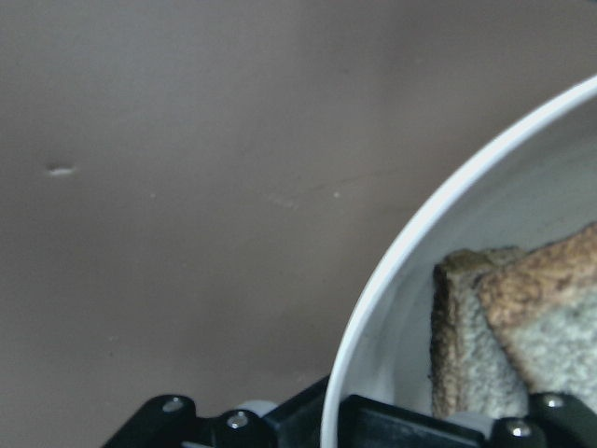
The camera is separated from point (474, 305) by 5 inches.
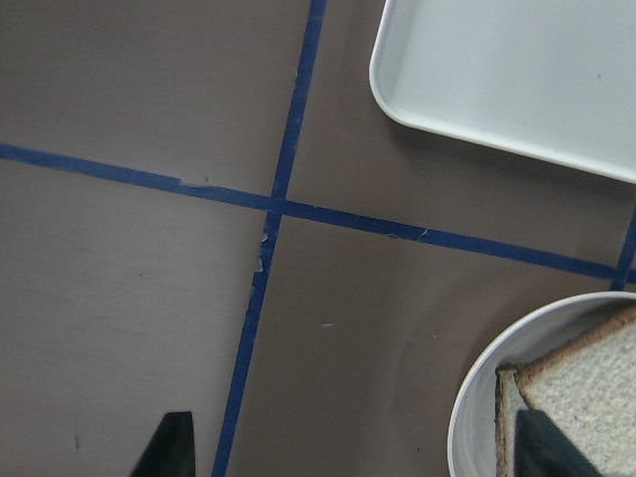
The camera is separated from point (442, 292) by 14 inches.
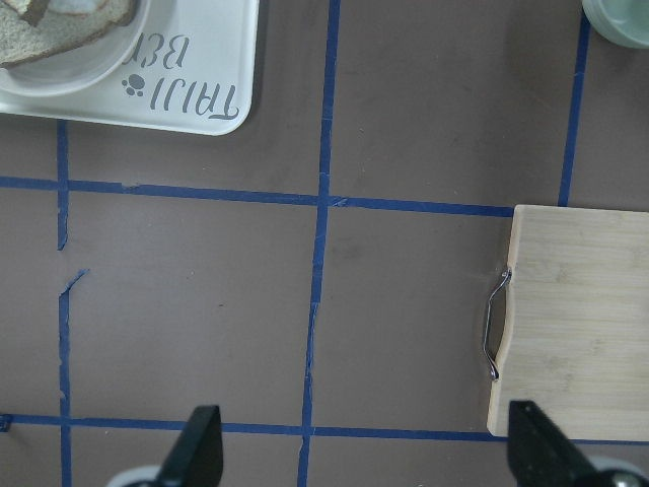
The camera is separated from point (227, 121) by 17 inches.
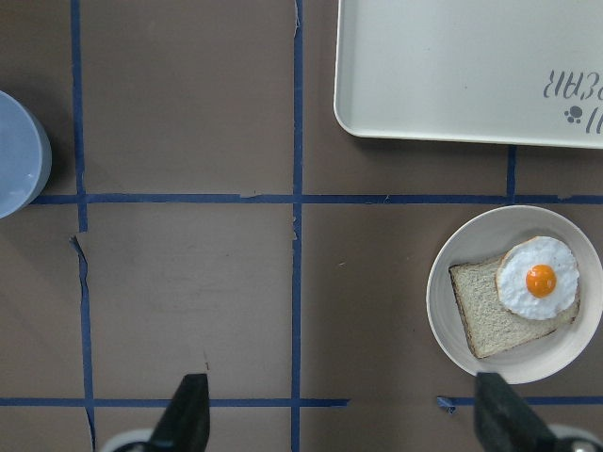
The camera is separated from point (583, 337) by 19 inches.
